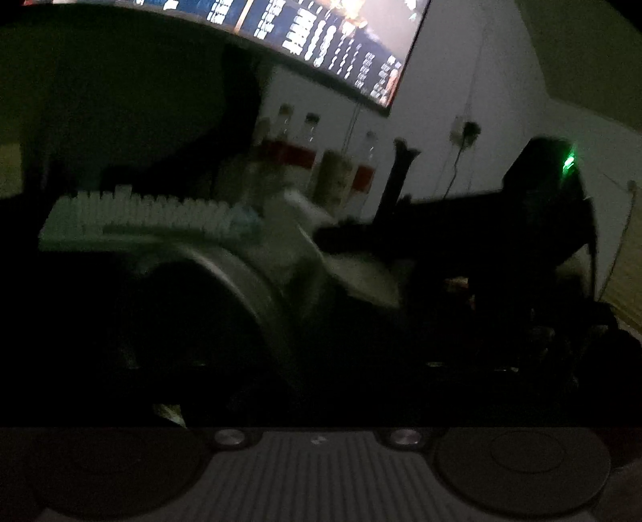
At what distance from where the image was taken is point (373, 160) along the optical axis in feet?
2.167

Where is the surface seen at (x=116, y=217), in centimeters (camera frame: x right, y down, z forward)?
(-22.5, -6.4, 27.7)

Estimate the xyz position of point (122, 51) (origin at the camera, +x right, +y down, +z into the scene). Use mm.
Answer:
(-351, -399, 335)

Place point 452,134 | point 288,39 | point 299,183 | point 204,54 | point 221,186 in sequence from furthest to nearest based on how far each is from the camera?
point 452,134 > point 299,183 > point 221,186 > point 204,54 > point 288,39

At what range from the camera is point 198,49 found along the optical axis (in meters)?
0.417

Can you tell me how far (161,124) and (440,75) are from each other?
904 millimetres

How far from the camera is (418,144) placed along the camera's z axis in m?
0.904

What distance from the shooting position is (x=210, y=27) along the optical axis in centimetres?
23.2

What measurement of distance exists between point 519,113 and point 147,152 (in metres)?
1.807

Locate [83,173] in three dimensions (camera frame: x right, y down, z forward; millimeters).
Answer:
(-352, -152, 328)

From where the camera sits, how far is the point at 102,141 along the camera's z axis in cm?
39.7

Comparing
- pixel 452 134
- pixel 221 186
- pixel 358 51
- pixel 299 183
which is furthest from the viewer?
pixel 452 134

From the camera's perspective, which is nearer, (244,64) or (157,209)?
(157,209)

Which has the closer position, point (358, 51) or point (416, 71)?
point (358, 51)

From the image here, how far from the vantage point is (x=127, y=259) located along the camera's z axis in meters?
0.264

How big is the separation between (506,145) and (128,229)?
1698 mm

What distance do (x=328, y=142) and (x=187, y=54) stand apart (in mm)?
410

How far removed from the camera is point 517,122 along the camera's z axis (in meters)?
1.272

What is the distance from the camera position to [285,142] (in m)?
0.583

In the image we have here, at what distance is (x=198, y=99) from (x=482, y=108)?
1167mm

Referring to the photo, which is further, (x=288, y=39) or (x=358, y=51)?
(x=358, y=51)

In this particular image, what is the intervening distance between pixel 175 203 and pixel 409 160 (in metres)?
0.564

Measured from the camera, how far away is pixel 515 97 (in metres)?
1.166
